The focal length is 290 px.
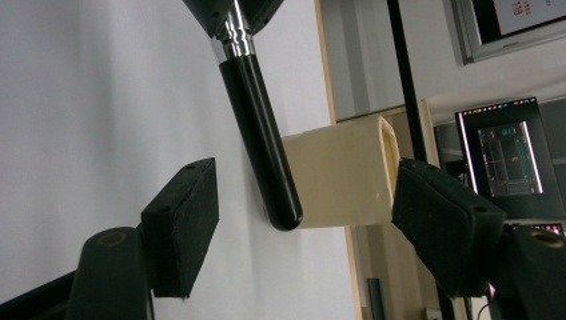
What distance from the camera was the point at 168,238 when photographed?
0.065 m

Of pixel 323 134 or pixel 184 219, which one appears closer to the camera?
pixel 184 219

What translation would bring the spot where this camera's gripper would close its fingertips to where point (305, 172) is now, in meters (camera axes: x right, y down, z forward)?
(0.009, 0.004, 0.120)

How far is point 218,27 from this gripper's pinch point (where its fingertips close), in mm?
68

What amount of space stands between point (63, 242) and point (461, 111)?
6.218 feet

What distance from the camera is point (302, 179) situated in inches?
9.19

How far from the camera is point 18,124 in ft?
0.380

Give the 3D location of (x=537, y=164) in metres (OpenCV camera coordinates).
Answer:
(1.283, 0.025, 1.449)

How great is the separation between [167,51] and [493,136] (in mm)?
1821

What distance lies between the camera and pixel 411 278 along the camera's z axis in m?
1.310

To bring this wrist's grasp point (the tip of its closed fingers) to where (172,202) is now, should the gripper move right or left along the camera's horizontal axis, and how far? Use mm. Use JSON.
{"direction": "left", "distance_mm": 35}

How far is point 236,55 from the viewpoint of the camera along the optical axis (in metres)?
0.117

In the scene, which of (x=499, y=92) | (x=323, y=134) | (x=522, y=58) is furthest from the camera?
(x=499, y=92)

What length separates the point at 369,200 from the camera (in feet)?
0.675

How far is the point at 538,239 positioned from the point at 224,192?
184 millimetres

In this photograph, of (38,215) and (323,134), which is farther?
(323,134)

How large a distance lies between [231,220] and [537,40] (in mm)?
1502

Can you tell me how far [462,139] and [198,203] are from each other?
186.2 cm

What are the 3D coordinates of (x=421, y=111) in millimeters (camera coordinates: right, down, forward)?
(635, -221, 1322)

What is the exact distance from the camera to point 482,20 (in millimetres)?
1268

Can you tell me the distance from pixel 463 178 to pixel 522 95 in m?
0.511

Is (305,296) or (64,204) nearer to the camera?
(64,204)

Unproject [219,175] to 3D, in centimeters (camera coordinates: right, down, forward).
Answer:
(-4.7, 1.2, 21.6)

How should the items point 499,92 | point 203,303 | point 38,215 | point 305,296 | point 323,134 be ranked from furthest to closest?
point 499,92, point 305,296, point 323,134, point 203,303, point 38,215

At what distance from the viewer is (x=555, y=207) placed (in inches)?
55.08

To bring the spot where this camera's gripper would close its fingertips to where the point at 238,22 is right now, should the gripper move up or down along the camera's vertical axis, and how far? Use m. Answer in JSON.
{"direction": "up", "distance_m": 0.062}

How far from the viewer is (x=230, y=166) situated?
0.228 meters
